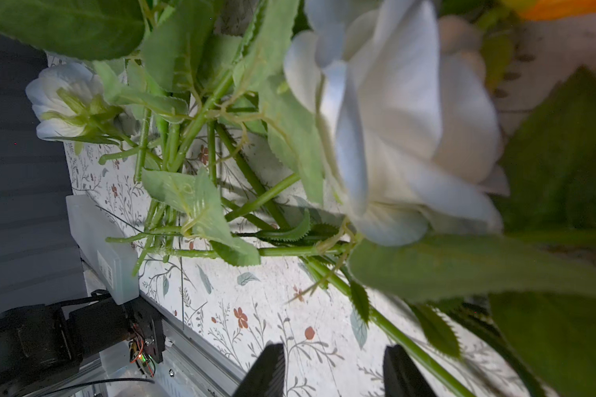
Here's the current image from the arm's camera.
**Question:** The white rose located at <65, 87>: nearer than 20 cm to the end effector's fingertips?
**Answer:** No.

